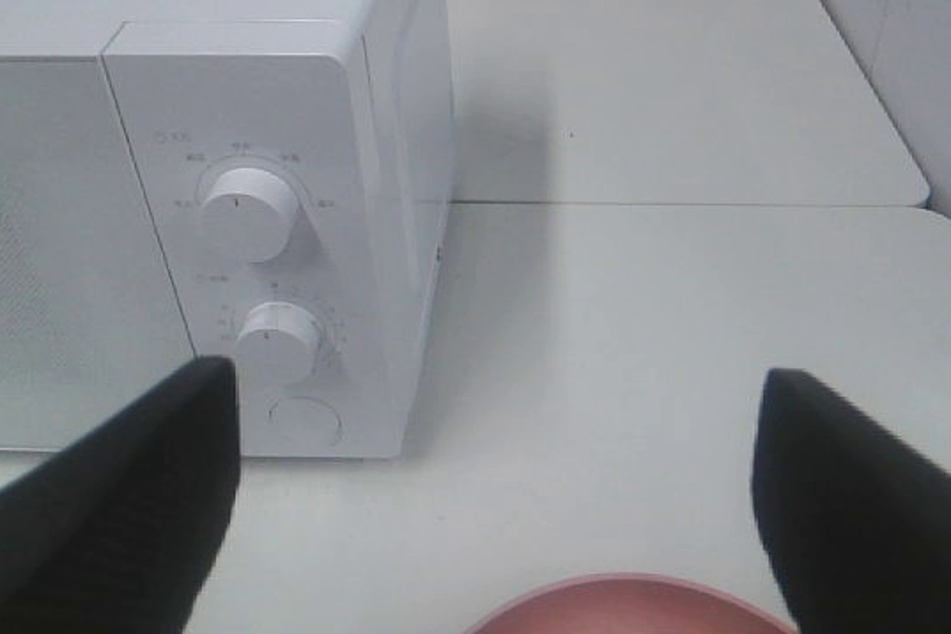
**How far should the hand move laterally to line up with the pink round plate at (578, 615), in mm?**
Right 35 mm

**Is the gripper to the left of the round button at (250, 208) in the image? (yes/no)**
No

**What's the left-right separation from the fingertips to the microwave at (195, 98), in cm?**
Left 11.5 cm

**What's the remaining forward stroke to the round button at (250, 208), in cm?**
23.3 cm

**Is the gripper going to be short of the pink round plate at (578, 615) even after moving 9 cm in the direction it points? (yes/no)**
Yes

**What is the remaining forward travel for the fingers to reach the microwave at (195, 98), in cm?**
23.6 cm

